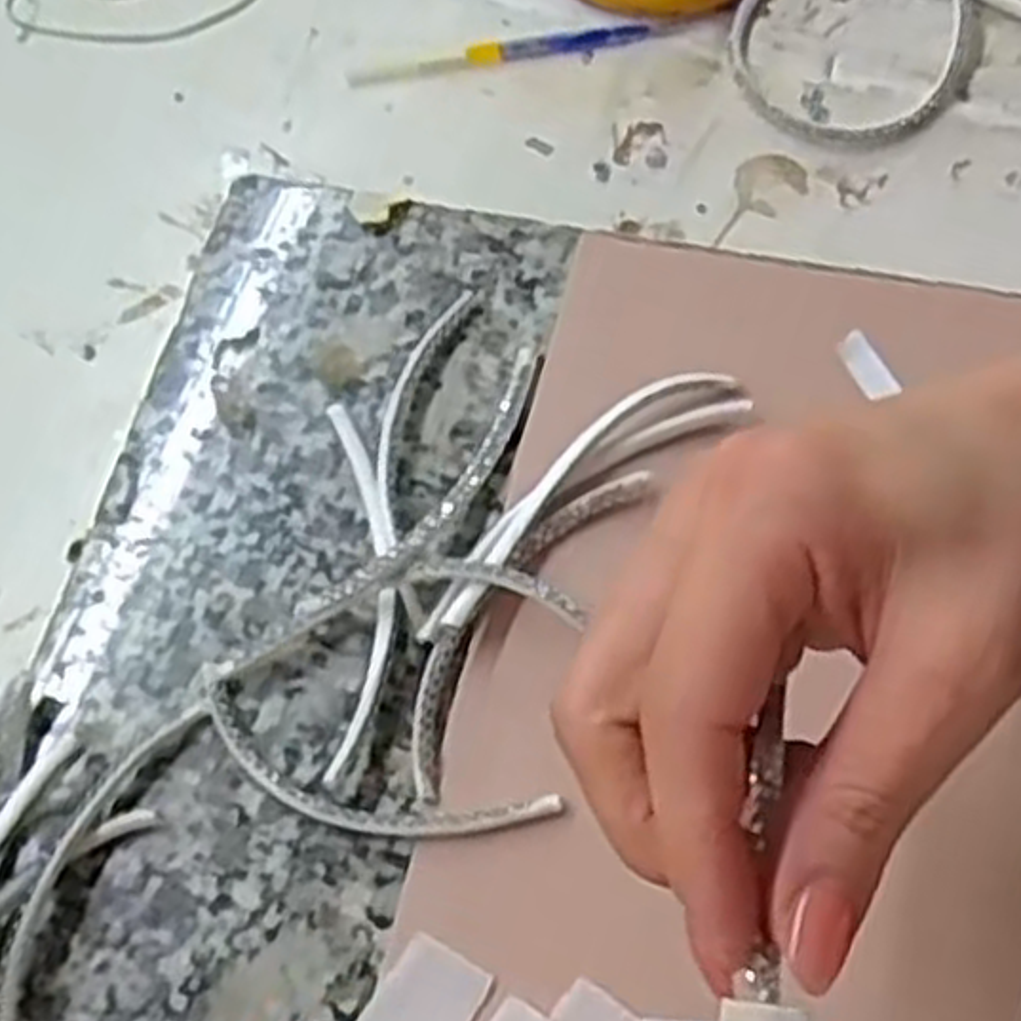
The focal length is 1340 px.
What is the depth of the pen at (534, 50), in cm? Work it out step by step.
Edges: (351, 73), (678, 26)
Real size parallel to the image plane ~ 12.0 cm
Size in pixels = sqrt((678 - 351)**2 + (73 - 26)**2) = 330 px
Distance = focal length * real size / size in pixels = 1340 * 12.0 / 330 = 48.7 cm
